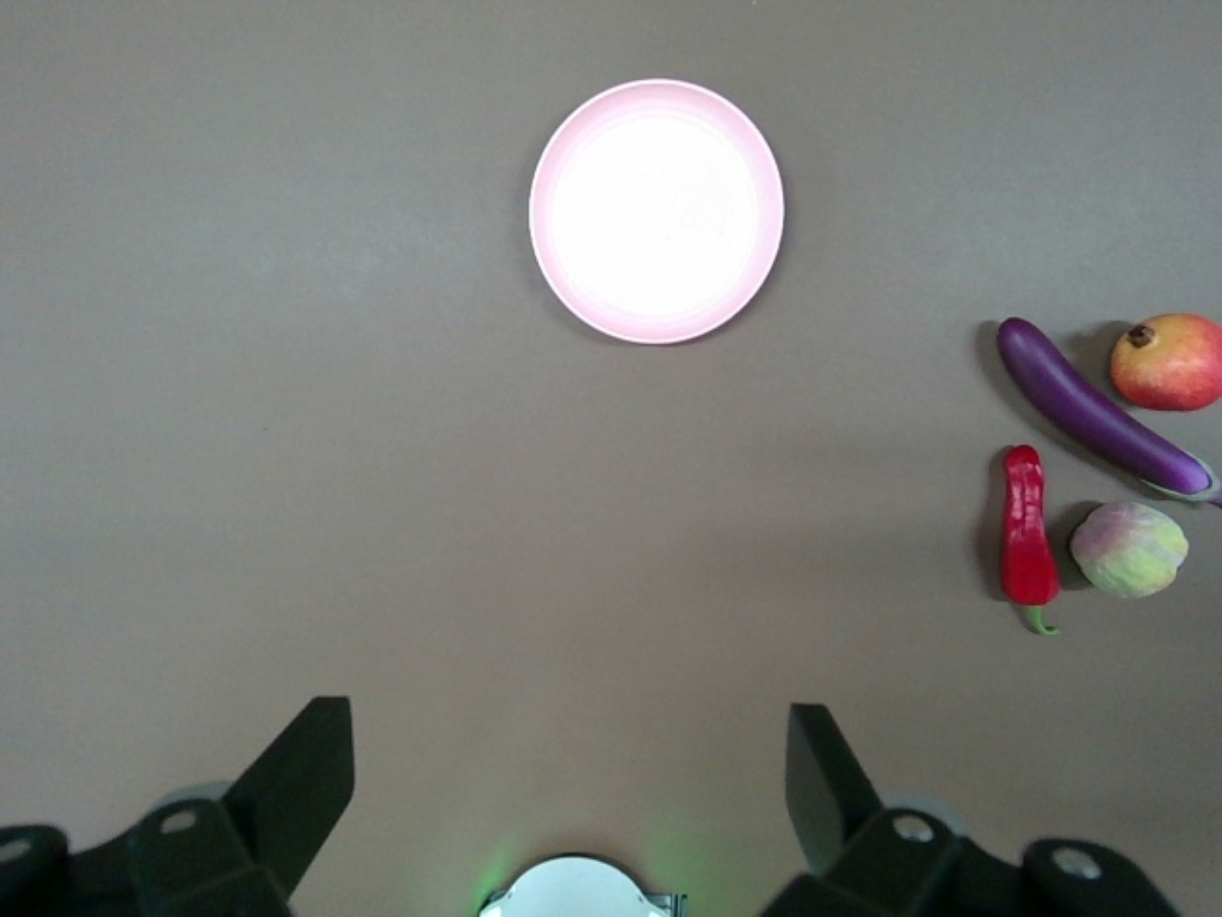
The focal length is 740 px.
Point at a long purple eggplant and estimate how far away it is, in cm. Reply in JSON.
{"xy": [1054, 386], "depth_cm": 58.8}
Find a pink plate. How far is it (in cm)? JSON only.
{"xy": [655, 191], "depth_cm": 59.2}
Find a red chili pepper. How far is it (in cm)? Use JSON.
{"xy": [1028, 568], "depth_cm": 61.9}
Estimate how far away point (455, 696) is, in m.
0.686
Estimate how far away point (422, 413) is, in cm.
63.7
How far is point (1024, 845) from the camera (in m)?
0.701
